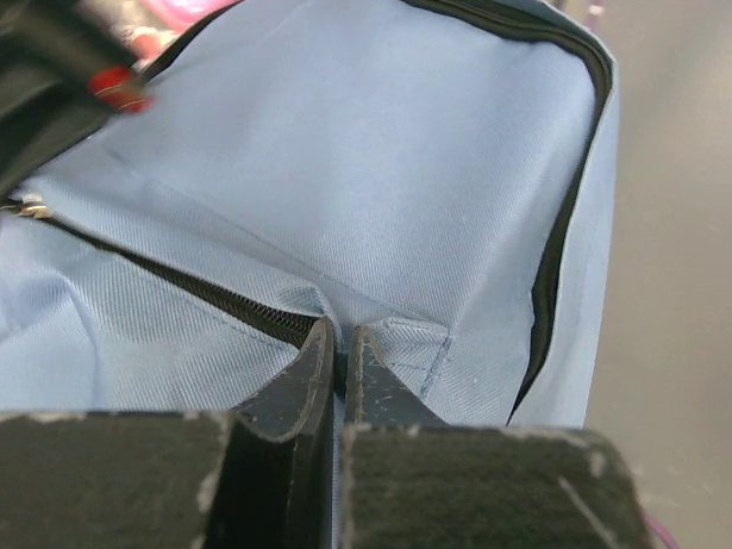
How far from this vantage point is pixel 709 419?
0.346m

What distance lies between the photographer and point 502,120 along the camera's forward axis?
213mm

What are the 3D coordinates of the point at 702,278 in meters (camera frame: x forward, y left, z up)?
(0.382, -0.280, -0.003)

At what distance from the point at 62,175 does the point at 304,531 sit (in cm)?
18.8

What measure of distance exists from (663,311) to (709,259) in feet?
0.221

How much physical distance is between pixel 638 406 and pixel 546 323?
0.220m

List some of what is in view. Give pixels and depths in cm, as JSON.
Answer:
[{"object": "zipper", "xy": [227, 295], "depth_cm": 16.5}]

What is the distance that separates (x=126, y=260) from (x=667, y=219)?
418mm

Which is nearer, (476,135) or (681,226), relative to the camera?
(476,135)

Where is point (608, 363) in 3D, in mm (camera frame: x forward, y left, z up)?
(356, -188, -69)

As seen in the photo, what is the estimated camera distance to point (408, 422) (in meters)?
0.076

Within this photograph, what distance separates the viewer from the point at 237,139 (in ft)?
0.685

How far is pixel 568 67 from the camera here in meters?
0.222

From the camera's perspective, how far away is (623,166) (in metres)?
0.412

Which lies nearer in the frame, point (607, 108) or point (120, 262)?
point (120, 262)

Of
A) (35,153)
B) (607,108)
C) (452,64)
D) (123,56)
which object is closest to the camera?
(123,56)

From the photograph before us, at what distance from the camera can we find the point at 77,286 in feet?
0.559

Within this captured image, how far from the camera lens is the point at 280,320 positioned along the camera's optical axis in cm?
16.1
